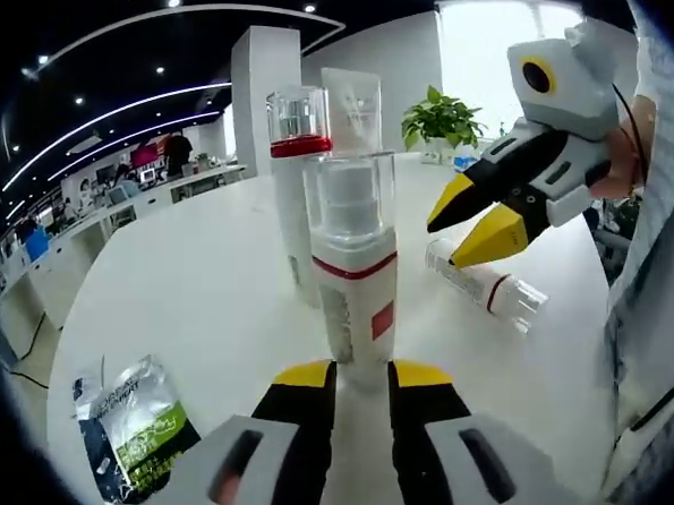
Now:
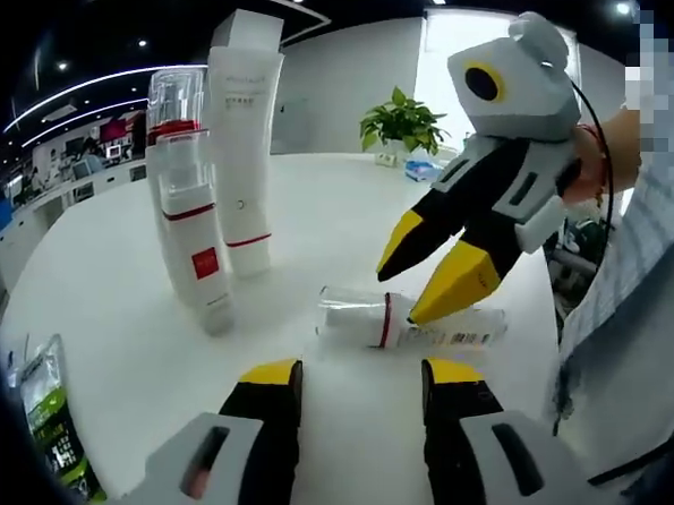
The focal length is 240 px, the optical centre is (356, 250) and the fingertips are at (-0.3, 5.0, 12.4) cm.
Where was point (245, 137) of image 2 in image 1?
[364, 150]
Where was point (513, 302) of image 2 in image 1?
[559, 278]
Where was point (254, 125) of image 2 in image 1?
[371, 138]
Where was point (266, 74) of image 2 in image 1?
[373, 94]
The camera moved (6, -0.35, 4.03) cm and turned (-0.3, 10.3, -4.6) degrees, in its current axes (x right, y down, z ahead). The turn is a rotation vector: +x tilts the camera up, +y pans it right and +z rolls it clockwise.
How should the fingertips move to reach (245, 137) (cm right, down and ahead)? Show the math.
Match in image 1: (364, 150)
Lens distortion: too large to triangulate
Depth ≈ 14.5 cm
Right of the camera ≈ -8.0 cm
Down from the camera ≈ -8.1 cm
Offset = (right, down, depth) - fingertips = (-8.0, -8.1, 14.5) - (-0.3, 5.0, 12.4) = (-7.7, -13.1, 2.1) cm
Between the fingers? no
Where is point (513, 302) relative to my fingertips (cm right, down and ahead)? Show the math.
Match in image 1: (559, 278)
Lens distortion: too large to triangulate
Depth ≈ 19.6 cm
Right of the camera ≈ 15.5 cm
Down from the camera ≈ 5.2 cm
Offset = (right, down, depth) - fingertips = (15.5, 5.2, 19.6) - (-0.3, 5.0, 12.4) = (15.8, 0.2, 7.2) cm
Between the fingers? no
